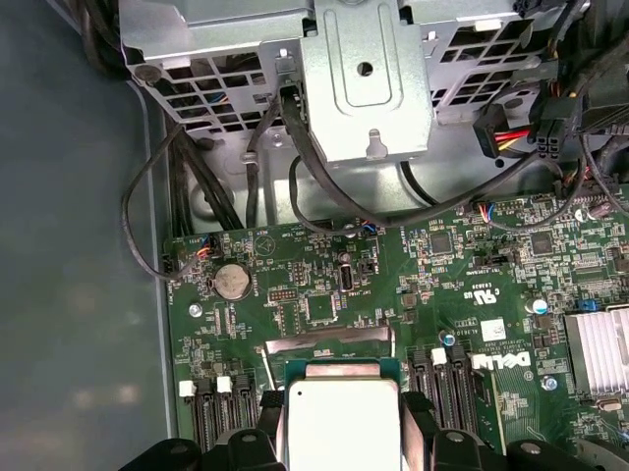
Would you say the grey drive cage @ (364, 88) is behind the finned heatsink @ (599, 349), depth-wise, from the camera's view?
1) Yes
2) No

2)

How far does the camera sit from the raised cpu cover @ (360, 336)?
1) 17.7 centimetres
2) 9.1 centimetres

1)

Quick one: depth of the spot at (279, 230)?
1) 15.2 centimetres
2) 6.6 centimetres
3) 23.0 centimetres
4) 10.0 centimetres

3)

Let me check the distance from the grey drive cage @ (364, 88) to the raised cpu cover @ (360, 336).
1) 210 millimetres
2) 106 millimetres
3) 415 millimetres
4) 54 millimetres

2)

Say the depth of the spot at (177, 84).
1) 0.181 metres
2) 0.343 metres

1)

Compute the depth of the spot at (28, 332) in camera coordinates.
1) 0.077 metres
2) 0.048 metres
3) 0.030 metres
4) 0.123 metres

4)

